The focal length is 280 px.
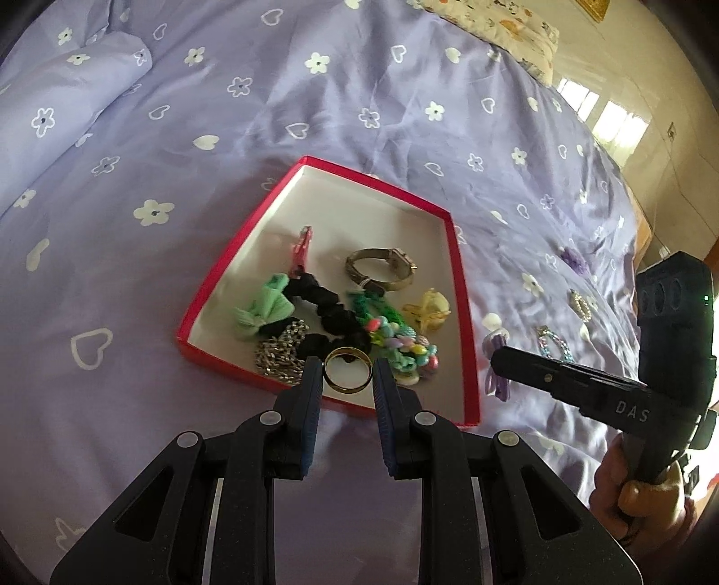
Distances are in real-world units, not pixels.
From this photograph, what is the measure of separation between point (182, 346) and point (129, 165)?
0.274m

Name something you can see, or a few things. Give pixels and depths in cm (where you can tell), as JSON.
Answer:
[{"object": "purple bedspread", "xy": [359, 90], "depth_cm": 39.3}, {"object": "gold watch", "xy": [382, 269], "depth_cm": 27.4}, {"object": "gold ring", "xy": [348, 369]}, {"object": "red box", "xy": [459, 269], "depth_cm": 28.0}]

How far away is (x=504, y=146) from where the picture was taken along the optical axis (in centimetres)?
49.0

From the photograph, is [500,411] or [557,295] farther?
[557,295]

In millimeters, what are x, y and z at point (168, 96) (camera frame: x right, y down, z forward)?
(-307, -345, 309)

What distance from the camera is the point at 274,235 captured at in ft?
0.840

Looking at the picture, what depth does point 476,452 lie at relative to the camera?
66 millimetres

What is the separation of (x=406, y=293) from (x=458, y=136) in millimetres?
425

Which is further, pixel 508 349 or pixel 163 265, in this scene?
pixel 163 265

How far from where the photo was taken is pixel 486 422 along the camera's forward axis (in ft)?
0.630

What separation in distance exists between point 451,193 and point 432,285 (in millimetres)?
222

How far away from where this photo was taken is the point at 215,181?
0.271m

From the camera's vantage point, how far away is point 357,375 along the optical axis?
12.6 cm

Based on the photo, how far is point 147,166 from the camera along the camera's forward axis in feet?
0.809

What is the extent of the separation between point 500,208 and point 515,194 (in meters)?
0.115

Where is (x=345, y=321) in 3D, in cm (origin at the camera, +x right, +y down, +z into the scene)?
(-0.1, 1.8, 20.5)

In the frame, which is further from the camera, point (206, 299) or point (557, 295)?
point (557, 295)

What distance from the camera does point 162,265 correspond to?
0.628ft
